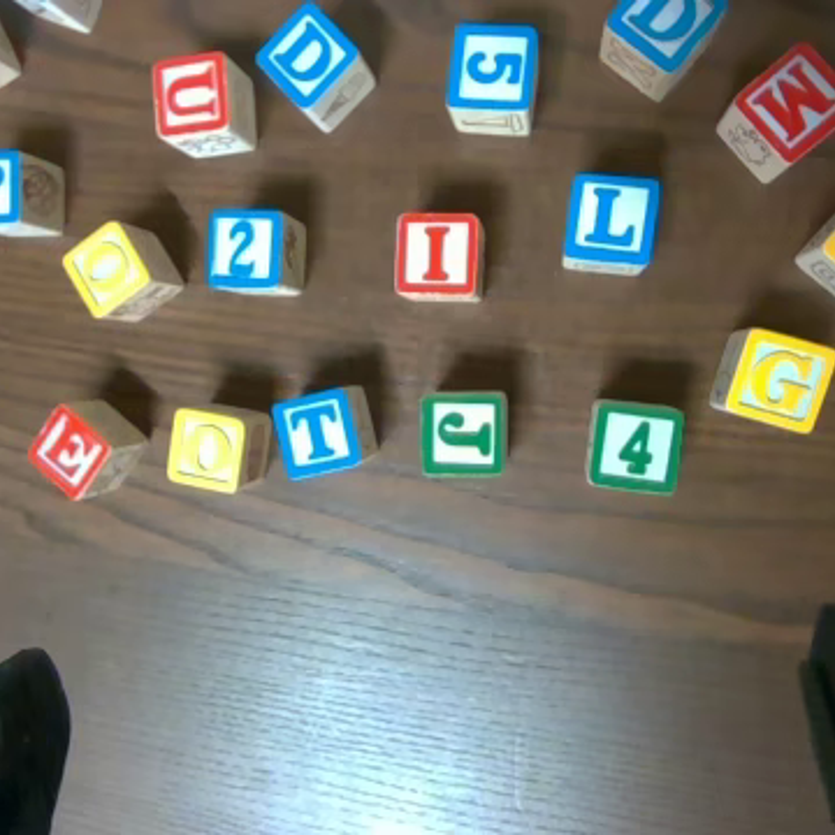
[INFO] the block seen at column 792, row 107 lateral side relative to the gripper: Right
[INFO] the blue-bordered cube seen at column 497, row 47 L/R of the fingertips: Right
[INFO] forward distance from the jaw tips along the gripper's axis to the block seen at column 792, row 107: 20.1 cm
[INFO] gripper approach distance the blue-bordered cube seen at column 497, row 47: 22.6 cm
[INFO] required vertical end effector shift to the blue-bordered cube seen at column 497, row 47, wrist frame: Up by 7.9 cm
[INFO] EE vertical move in image to aim at the block seen at column 792, row 107: Up
